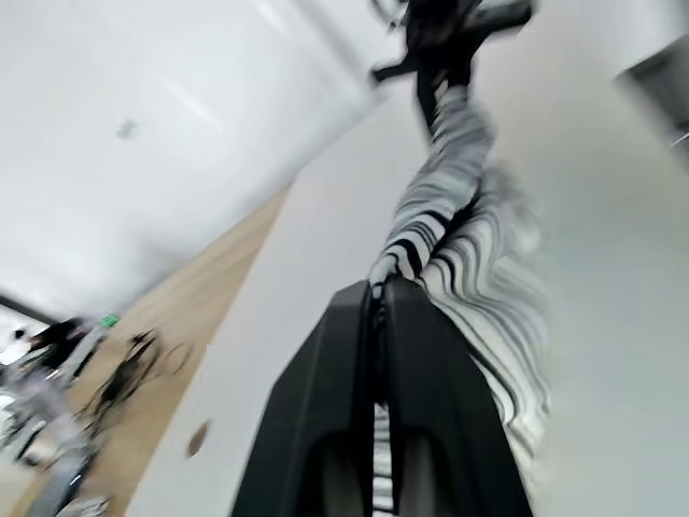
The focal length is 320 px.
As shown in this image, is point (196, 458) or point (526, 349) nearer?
point (526, 349)

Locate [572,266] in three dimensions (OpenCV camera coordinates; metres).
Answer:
(0.146, -0.007, 0.222)

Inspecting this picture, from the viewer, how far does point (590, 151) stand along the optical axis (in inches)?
10.93

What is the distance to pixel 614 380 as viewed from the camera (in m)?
0.170

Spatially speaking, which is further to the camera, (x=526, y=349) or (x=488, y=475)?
(x=526, y=349)

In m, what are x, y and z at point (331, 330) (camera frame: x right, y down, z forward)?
(-0.005, 0.012, 0.070)

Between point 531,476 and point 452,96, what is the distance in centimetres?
26.4

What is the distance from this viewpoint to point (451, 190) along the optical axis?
137 millimetres

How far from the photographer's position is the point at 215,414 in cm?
42.1

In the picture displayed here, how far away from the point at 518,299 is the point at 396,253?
0.513ft

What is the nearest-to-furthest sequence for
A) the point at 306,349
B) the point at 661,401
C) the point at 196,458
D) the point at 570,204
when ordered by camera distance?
the point at 306,349
the point at 661,401
the point at 570,204
the point at 196,458

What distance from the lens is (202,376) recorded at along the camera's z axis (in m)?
0.508

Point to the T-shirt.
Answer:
[452, 206]

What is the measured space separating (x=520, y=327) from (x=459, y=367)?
0.561ft

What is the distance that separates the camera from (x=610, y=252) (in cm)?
21.2

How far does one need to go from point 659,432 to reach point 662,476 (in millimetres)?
19

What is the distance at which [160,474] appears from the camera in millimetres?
415

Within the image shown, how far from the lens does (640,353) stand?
0.557ft
